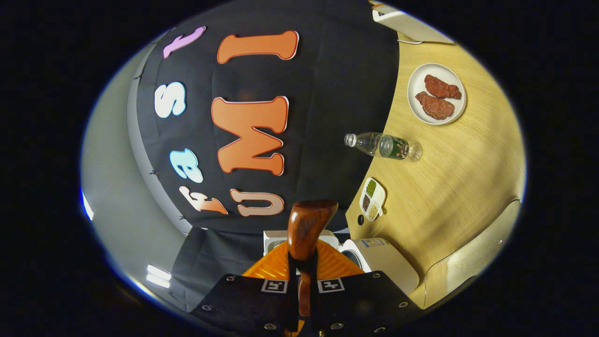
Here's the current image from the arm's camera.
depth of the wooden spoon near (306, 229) 9.2 cm.
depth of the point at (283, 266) 8.6 cm.
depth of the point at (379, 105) 44.3 cm.
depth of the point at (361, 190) 68.4 cm.
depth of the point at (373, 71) 35.5 cm.
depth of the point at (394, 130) 44.6 cm.
